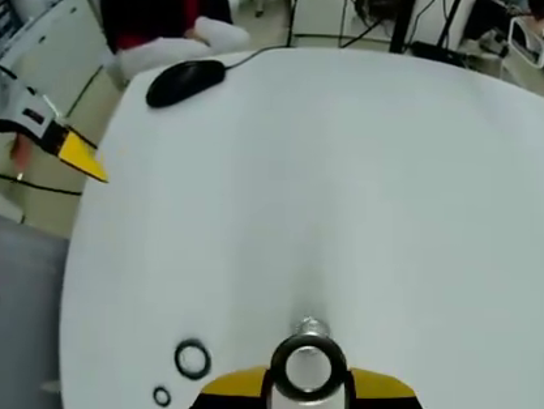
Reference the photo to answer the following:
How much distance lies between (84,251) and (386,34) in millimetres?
2046

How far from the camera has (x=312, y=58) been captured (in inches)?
13.79

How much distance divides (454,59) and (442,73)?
5.232ft

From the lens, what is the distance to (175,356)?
0.20m

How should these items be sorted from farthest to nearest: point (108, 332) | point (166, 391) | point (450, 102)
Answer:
point (450, 102) > point (108, 332) > point (166, 391)

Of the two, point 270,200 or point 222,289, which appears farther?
point 270,200

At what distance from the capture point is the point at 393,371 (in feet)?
0.56

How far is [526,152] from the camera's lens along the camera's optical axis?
0.26 m

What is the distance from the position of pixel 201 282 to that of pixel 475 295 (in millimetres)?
245

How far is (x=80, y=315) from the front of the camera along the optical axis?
219 millimetres

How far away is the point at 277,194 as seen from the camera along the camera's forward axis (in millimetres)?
253

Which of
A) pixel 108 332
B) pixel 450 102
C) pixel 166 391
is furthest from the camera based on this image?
pixel 450 102

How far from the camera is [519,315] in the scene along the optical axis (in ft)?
0.56

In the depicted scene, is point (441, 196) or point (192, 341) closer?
point (192, 341)

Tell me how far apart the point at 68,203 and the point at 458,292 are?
60.59 inches

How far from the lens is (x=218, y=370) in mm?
188

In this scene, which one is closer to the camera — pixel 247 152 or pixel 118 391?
pixel 118 391

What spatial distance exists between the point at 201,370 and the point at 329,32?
1.92 m

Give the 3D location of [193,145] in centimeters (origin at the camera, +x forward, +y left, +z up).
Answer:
(29.3, 8.6, 6.6)

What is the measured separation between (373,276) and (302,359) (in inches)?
3.51

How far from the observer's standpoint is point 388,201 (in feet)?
0.79

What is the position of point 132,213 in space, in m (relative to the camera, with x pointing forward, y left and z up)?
(0.263, 0.145, -0.005)

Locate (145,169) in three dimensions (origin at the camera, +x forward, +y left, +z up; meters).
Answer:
(0.288, 0.141, 0.043)
